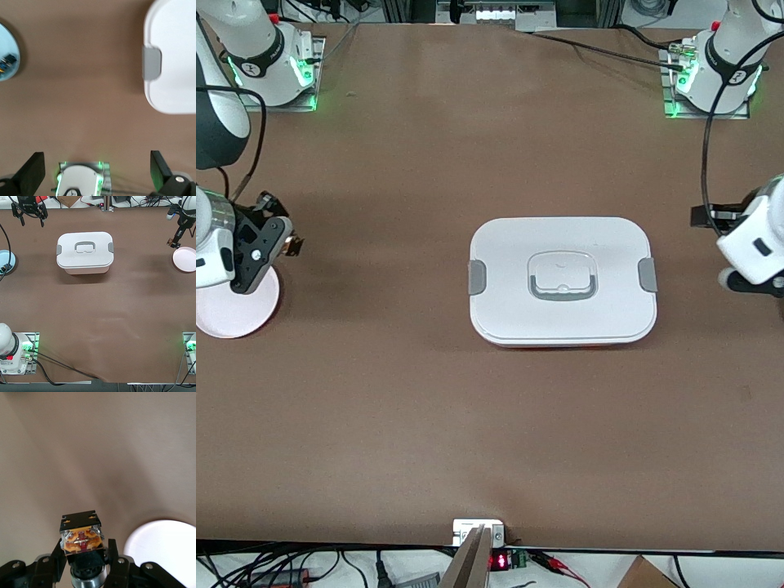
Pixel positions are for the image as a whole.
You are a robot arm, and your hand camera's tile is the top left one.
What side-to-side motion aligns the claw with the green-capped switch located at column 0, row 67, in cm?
left: 28.1
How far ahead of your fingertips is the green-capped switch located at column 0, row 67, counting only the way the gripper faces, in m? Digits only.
0.314
